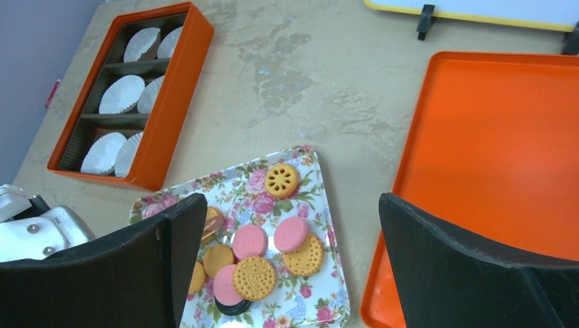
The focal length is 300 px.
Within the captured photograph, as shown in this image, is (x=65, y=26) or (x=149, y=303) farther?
(x=65, y=26)

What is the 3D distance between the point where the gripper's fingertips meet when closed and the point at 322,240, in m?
0.201

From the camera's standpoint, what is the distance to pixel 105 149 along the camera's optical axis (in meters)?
0.518

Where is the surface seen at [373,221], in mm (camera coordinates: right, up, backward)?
(86, -58, -327)

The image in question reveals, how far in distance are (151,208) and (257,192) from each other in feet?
0.581

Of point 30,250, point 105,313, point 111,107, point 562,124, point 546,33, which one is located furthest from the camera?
point 111,107

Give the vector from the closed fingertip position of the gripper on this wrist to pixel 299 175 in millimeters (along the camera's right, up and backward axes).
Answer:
(7, 6, -224)

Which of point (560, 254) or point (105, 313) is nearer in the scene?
point (105, 313)

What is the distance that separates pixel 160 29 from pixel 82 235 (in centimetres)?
48.9

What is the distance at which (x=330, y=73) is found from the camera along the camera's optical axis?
413 millimetres

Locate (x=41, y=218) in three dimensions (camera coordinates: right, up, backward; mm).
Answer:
(-161, -31, -185)

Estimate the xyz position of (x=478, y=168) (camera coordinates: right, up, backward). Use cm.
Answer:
(19.1, 0.1, -30.6)

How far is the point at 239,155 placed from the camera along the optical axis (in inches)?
16.59

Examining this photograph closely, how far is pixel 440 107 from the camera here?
0.341m

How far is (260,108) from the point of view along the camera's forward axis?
437 mm

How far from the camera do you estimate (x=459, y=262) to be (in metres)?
0.077

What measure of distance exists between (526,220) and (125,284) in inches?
13.01

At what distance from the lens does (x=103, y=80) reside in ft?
1.787

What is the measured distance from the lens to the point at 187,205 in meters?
0.124

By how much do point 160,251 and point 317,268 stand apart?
0.245 meters

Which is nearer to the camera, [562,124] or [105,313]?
[105,313]

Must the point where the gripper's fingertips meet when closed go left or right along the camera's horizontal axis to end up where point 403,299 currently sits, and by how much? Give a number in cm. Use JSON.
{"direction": "right", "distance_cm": 4.5}

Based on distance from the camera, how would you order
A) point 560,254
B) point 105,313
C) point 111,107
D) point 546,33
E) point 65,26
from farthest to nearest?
1. point 65,26
2. point 111,107
3. point 546,33
4. point 560,254
5. point 105,313

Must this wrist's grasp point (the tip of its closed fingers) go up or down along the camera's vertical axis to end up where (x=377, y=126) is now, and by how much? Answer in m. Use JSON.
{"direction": "up", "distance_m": 0.068}

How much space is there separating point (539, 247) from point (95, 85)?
0.682 metres

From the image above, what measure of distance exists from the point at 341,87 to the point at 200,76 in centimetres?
25.4

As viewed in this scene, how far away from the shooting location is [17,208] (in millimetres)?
184
